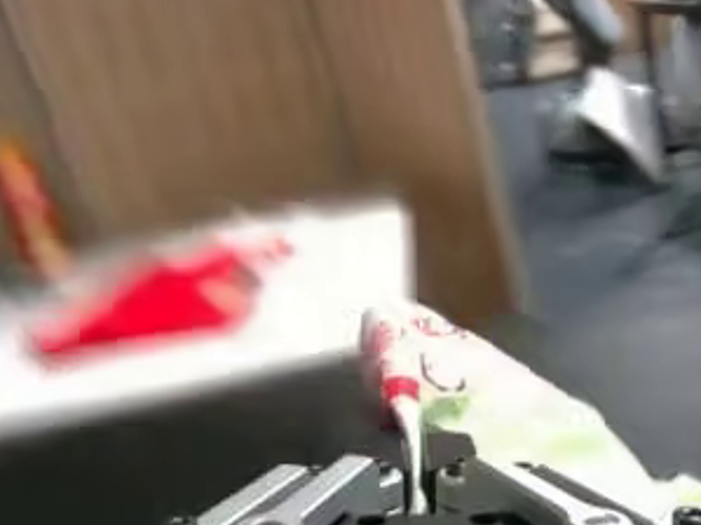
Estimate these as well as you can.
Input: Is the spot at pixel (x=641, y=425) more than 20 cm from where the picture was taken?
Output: yes
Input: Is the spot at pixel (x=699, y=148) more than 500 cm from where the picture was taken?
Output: no
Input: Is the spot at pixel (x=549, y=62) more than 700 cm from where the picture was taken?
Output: no
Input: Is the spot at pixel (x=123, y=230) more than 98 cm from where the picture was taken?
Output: yes
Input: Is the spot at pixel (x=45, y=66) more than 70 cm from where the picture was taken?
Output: yes
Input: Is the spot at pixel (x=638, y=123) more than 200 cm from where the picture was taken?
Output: yes
